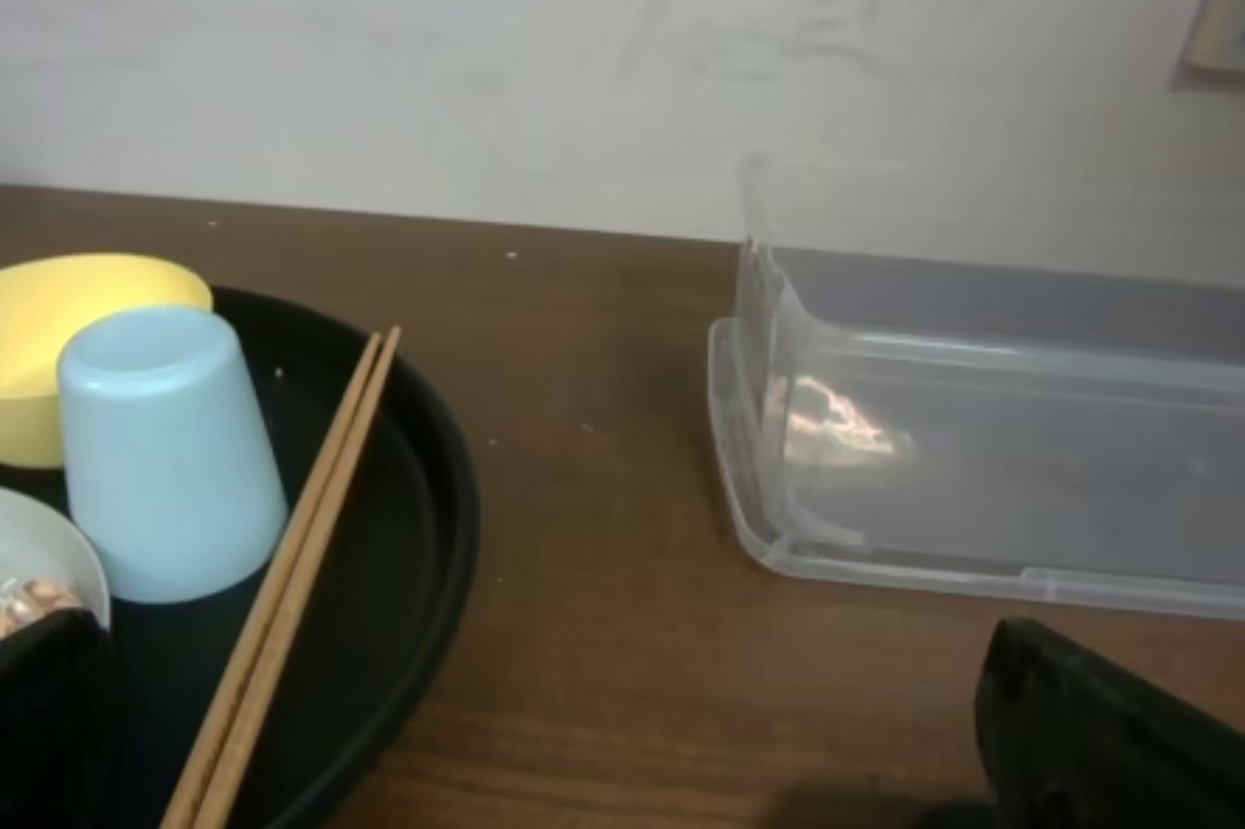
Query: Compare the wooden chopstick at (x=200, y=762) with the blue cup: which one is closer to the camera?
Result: The wooden chopstick.
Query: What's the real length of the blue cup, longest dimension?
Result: About 10.1 cm.
